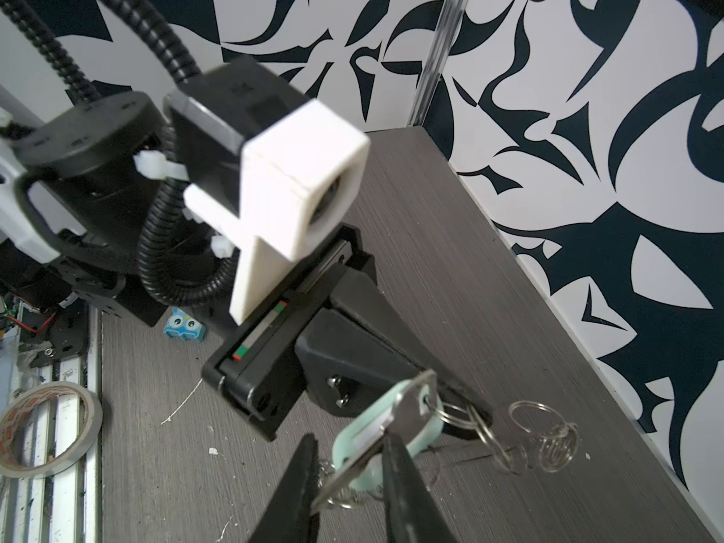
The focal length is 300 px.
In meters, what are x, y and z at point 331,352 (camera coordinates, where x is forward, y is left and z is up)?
(0.120, 0.013, -0.030)

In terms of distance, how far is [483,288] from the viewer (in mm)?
566

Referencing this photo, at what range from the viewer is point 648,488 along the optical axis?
440 mm

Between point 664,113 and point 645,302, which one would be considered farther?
point 645,302

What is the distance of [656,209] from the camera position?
17.29 inches

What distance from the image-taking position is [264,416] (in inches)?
4.69

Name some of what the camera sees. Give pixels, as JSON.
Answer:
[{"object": "silver key", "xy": [407, 406]}]

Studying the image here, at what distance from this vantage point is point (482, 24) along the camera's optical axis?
0.616 m

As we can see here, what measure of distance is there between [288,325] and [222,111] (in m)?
0.078

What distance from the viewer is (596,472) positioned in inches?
17.21

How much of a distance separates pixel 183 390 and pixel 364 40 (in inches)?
27.34

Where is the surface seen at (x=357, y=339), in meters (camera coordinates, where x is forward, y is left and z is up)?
(0.125, 0.002, -0.026)

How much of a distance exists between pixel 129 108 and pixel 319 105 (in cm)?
11.2

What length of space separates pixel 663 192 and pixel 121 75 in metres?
0.859

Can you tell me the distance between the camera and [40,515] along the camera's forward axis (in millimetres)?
303

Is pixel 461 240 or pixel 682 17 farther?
pixel 461 240

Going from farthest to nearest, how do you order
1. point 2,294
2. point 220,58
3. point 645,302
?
point 220,58 → point 645,302 → point 2,294

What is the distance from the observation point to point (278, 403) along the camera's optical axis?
0.137 metres
